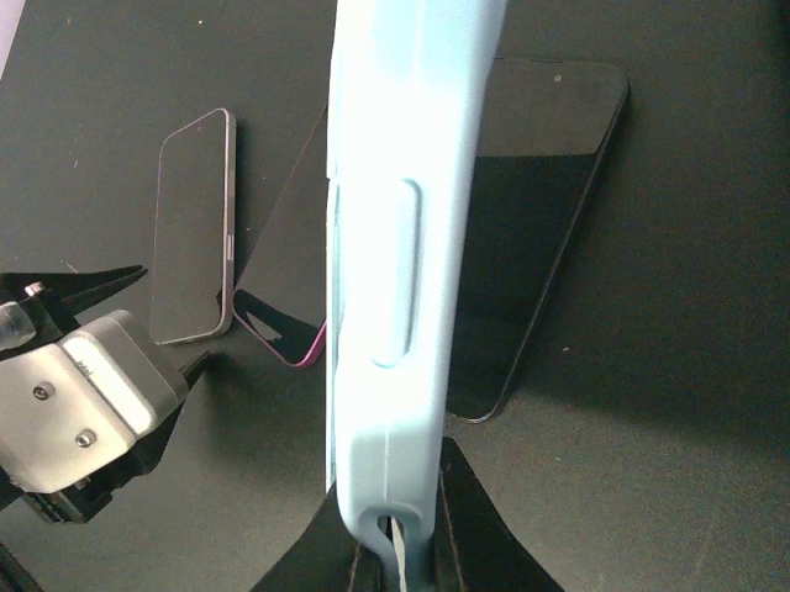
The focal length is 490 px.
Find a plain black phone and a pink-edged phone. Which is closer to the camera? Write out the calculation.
Plain black phone: pixel (549, 111), depth ≈ 19.7 cm
Pink-edged phone: pixel (280, 289), depth ≈ 25.6 cm
Compare the depths: 19.7 < 25.6
Closer: plain black phone
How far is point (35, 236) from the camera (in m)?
0.45
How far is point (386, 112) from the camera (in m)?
0.05
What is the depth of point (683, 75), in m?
0.17
